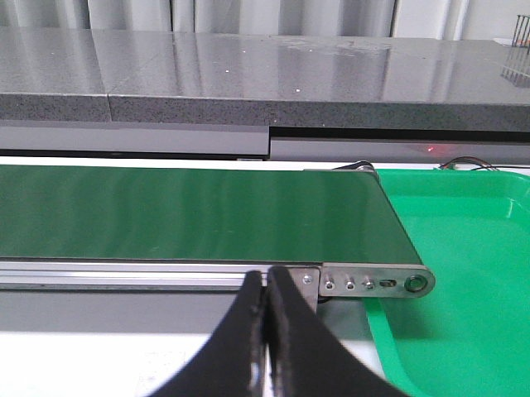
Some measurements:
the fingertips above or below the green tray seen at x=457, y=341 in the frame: Above.
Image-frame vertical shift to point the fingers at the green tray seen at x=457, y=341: Down.
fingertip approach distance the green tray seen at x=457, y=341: 16.0 centimetres.
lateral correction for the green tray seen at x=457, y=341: Right: 14.6 centimetres.
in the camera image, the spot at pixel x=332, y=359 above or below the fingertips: Below.
